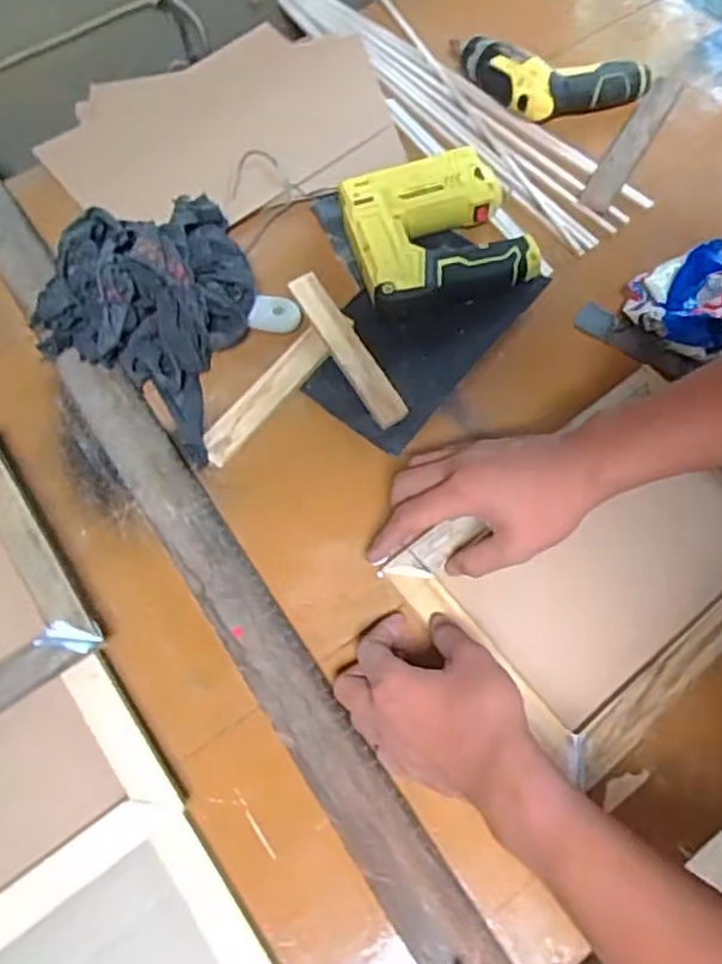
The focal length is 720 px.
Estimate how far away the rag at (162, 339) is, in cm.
62.3
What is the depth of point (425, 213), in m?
0.645
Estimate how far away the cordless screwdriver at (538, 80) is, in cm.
74.9
